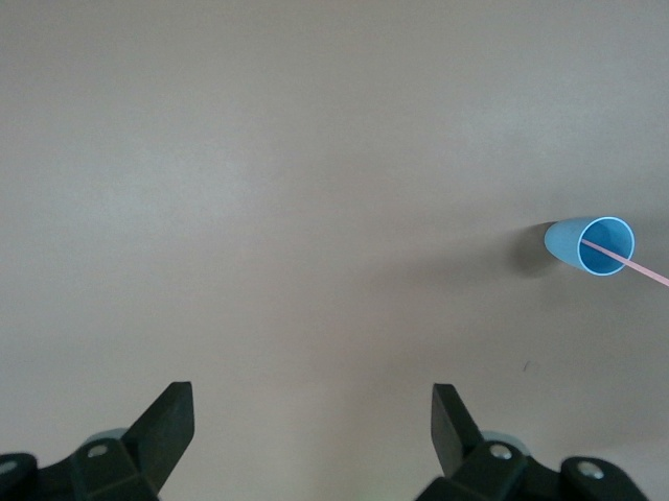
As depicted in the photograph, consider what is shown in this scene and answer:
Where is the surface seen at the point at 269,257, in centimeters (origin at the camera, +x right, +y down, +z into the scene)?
(-10.5, 0.3, 61.8)

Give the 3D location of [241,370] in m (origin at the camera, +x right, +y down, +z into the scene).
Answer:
(-0.152, 0.183, 0.641)

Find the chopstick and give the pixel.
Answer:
(627, 263)

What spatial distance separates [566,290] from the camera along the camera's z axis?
0.644 m

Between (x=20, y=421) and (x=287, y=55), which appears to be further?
(x=20, y=421)

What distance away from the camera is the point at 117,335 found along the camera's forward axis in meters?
0.626

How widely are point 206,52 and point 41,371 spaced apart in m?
0.549

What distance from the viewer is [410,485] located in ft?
2.231

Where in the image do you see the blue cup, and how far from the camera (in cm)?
[566,241], 56.2 cm

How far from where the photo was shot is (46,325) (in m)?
0.619

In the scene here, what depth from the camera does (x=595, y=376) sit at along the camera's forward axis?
666 millimetres

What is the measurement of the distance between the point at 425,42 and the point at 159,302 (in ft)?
1.827

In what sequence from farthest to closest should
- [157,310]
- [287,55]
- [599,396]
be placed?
[599,396], [157,310], [287,55]

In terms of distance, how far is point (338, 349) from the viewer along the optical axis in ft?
2.108

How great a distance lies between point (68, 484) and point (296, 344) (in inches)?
21.49

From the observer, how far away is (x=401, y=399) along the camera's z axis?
2.160ft

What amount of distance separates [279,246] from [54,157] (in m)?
0.352

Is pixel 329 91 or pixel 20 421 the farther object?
pixel 20 421

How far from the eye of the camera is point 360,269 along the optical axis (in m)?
0.627
